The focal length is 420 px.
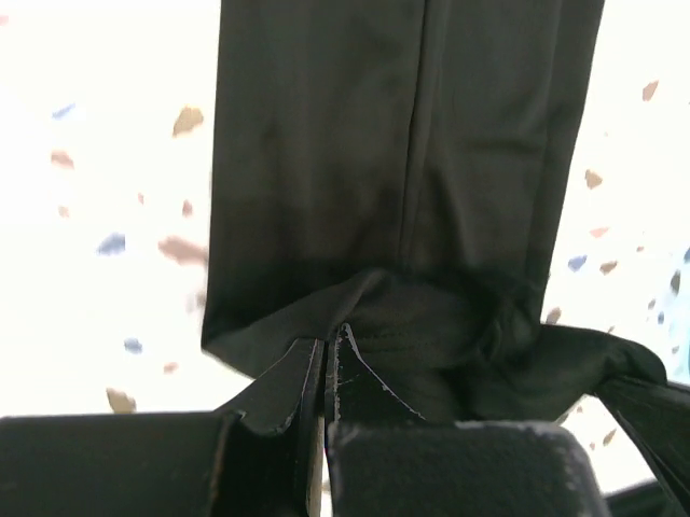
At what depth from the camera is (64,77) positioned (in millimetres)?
164

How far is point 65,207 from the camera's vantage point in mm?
175

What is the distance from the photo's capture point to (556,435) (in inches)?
1.31

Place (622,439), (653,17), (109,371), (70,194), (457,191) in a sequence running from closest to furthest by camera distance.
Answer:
(70,194)
(109,371)
(457,191)
(653,17)
(622,439)

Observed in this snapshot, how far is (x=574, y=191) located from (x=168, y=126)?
24.2 centimetres

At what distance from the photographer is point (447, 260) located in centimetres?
24.5

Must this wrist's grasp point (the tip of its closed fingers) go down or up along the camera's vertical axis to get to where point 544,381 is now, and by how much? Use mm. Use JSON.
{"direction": "down", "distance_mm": 30}

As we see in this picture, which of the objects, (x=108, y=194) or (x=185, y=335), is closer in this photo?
(x=108, y=194)

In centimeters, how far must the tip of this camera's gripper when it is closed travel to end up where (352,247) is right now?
8.1

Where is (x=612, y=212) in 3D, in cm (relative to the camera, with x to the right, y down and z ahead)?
(18.1, -3.4, 28.8)

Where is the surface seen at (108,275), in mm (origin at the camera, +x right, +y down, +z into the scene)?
(-109, 6, 187)

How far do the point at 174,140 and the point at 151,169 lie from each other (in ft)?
0.053

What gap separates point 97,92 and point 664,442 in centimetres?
27.2

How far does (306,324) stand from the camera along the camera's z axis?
19.2 cm

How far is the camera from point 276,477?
0.051 metres

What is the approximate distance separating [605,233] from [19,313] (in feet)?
1.120

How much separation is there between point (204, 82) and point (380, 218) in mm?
105

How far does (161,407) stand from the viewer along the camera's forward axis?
211mm

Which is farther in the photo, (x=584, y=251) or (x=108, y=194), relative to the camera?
(x=584, y=251)

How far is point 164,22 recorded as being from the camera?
0.171 m

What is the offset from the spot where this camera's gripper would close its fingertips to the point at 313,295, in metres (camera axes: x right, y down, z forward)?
(-0.011, -0.008, 0.057)

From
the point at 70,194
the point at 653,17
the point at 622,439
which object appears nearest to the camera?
the point at 70,194

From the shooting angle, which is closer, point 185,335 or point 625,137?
point 185,335

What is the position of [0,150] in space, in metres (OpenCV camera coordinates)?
(-0.138, -0.044, 0.163)

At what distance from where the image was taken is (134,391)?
20.4cm

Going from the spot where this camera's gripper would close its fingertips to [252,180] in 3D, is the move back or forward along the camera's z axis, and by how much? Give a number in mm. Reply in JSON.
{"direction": "forward", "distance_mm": 49}
